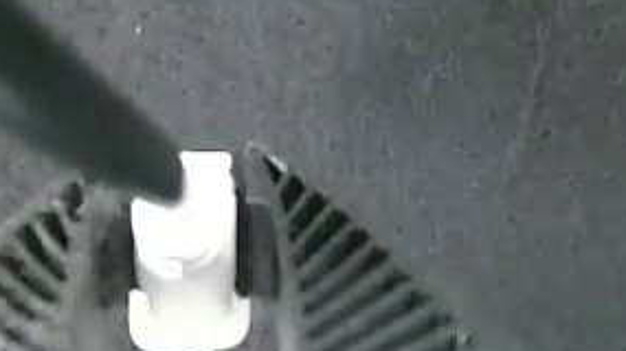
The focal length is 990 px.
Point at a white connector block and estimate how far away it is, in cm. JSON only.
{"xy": [189, 310], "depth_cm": 12.2}
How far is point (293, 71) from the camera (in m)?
0.18
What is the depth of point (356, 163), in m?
0.18
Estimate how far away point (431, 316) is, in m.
0.10
